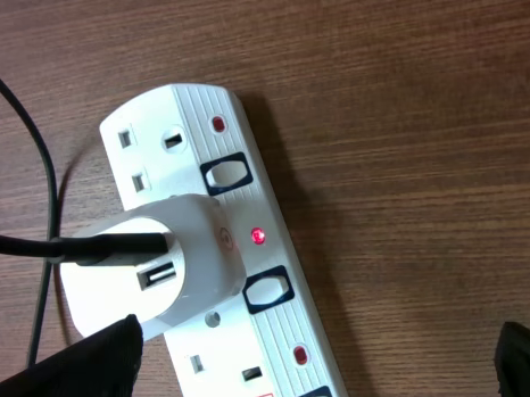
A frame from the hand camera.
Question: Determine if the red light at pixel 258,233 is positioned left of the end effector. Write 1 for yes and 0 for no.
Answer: 1

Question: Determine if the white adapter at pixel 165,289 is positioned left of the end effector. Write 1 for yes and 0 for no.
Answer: 1

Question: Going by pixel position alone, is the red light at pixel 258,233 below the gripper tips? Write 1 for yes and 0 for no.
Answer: 0.

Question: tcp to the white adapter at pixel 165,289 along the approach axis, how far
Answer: 3.1 cm.

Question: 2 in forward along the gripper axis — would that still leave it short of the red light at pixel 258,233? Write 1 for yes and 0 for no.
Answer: 1

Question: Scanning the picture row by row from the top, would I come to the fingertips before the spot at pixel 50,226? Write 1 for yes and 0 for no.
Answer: 0.

